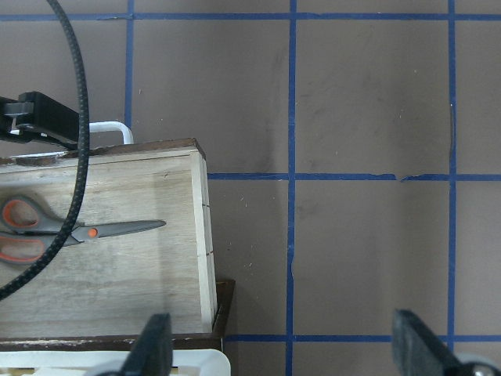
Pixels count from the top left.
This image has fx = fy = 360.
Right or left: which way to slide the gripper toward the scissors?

Left.

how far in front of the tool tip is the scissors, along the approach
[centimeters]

Around 24.8 cm.

